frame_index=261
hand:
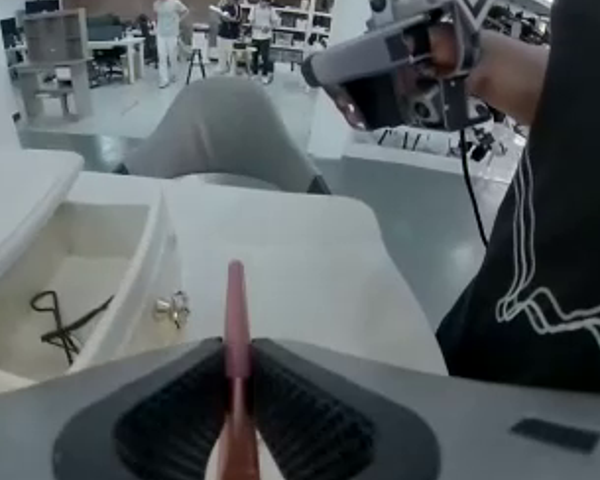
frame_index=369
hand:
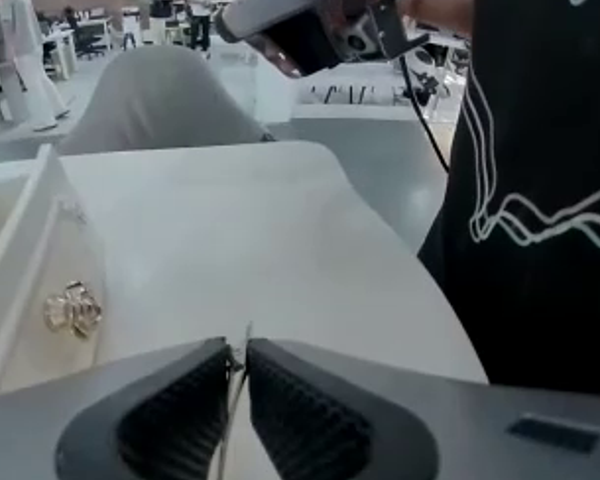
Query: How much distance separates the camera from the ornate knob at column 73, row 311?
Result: 0.094 m
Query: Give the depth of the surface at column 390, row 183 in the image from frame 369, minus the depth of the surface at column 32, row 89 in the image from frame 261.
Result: -0.615 m
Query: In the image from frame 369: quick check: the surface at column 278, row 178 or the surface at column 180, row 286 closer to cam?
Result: the surface at column 180, row 286
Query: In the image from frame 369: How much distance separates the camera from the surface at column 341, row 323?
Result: 0.169 m
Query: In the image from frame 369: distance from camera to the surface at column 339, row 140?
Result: 2.359 m
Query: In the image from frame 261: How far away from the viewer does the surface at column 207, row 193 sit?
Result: 0.337 m
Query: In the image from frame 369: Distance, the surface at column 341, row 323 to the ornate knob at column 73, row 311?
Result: 0.133 m
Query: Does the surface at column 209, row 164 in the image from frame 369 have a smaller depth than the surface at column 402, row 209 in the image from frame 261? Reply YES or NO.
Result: YES
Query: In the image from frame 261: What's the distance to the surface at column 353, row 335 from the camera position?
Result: 0.235 m
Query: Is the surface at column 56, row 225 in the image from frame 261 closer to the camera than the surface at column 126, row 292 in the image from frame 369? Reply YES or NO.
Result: NO
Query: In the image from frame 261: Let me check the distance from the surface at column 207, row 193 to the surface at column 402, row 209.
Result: 2.057 m
